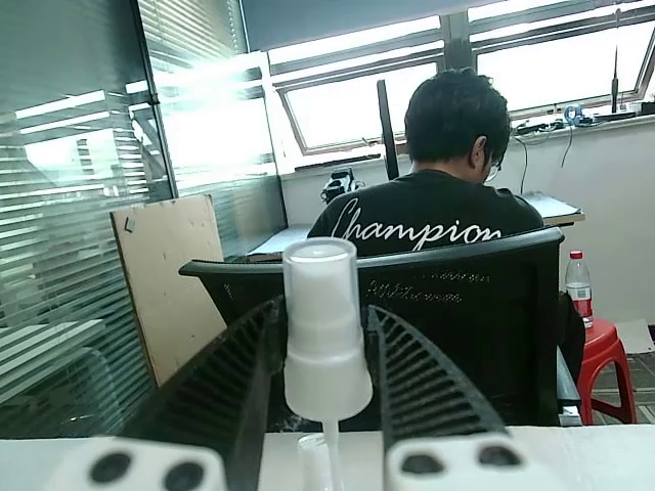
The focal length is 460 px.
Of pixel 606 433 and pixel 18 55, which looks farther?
pixel 18 55

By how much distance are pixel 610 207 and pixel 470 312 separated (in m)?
1.64

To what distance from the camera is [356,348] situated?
0.431 ft

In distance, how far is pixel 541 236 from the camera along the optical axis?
0.49 metres

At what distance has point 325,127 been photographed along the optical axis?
7.101 ft

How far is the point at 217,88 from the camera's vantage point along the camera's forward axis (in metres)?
1.60

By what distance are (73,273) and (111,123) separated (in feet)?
1.27

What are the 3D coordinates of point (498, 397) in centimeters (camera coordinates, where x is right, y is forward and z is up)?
(22.9, 66.2, -21.7)

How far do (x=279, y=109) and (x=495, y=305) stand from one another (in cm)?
178.5

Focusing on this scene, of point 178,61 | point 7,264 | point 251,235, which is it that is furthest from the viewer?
point 251,235

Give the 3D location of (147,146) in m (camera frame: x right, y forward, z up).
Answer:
(-0.514, 1.248, 0.267)

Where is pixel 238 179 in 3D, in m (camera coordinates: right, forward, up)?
(-0.370, 1.715, 0.247)

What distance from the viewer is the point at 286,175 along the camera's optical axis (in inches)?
86.03

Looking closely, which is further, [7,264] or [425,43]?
[425,43]

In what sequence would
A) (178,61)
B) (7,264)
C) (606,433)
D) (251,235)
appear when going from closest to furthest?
(606,433) → (7,264) → (178,61) → (251,235)

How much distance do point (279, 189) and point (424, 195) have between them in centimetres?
134.2

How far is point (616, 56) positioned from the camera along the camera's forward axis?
1890 millimetres

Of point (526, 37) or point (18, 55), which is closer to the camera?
point (18, 55)

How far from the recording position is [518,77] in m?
1.98

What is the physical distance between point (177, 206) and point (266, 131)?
0.78m

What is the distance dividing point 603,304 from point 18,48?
2144 mm

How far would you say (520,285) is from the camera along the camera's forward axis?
544 mm

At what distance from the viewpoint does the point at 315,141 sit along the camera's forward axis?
7.161 feet
